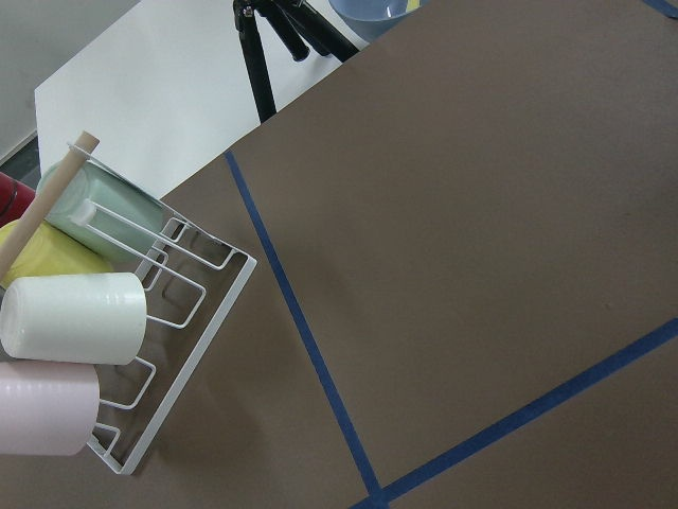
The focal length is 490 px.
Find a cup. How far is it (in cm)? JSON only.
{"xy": [76, 317], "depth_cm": 35.9}
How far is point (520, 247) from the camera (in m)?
0.38
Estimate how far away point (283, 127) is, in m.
0.54
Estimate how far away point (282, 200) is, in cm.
49.5
